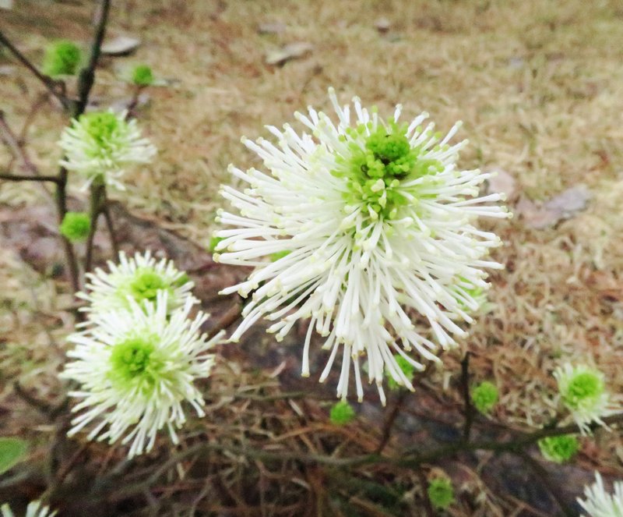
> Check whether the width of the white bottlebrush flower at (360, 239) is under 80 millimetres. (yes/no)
yes
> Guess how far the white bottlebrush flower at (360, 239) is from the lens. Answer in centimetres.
Approximately 9.1 centimetres.
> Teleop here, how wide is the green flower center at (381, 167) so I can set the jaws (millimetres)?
Around 13 millimetres, I'd say.
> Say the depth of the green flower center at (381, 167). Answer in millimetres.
The depth is 91 millimetres.
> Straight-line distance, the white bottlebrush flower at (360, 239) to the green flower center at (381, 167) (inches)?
The distance is about 0.4 inches.
